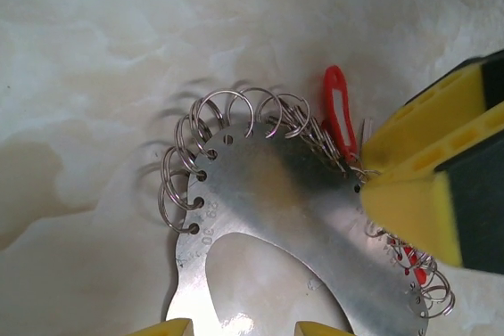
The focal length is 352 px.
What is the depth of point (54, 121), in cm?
10.8
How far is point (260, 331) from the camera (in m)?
0.146
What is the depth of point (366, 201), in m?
0.136
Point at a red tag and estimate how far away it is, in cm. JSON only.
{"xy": [335, 103], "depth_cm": 18.3}
